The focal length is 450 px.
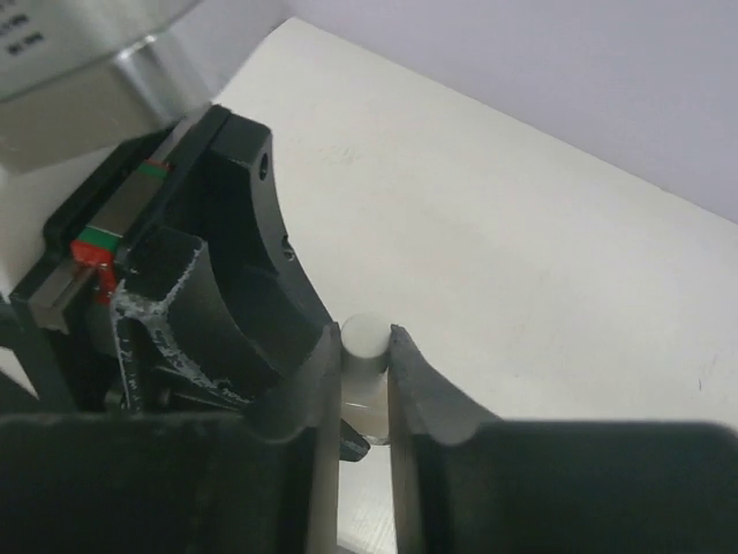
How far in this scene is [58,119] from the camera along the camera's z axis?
6.5cm

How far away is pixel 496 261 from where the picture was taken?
0.592m

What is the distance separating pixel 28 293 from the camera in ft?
0.281

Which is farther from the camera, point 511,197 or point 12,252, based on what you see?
point 511,197

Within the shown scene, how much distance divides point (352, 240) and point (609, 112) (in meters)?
0.417

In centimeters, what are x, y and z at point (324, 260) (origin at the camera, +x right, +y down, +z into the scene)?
(-5.8, -2.9, 57.0)

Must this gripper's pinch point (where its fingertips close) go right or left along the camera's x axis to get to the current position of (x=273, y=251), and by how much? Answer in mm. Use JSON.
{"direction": "left", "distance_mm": 30}

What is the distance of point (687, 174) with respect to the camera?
0.647 meters

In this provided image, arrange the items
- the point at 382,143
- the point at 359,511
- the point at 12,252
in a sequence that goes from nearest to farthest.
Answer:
the point at 12,252 → the point at 359,511 → the point at 382,143

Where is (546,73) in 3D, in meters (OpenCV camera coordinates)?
(0.255, -0.304, 0.647)

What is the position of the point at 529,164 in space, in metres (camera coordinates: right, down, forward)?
(0.243, -0.180, 0.682)

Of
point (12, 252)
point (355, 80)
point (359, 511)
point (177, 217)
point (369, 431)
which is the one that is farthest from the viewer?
point (355, 80)

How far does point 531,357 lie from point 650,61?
405 mm

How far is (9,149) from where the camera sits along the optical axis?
0.071 meters

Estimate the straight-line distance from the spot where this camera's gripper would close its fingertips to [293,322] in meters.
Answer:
0.029

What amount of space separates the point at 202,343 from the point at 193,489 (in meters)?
0.081

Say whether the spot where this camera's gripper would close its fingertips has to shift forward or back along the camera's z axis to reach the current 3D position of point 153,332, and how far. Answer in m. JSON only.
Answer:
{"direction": "back", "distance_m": 0.054}

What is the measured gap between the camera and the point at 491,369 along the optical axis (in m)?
0.518

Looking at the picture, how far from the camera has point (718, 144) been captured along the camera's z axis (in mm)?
595

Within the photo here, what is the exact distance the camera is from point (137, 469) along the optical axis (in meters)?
0.032

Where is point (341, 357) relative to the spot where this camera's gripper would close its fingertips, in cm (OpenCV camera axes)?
(-0.7, 0.3, -2.2)

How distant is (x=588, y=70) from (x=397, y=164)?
0.951ft

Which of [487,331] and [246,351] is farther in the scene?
[487,331]

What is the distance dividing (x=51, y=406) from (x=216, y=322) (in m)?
0.054

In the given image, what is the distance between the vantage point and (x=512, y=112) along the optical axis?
0.723 m

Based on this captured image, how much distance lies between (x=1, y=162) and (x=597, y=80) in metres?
0.709

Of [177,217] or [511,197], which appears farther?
[511,197]
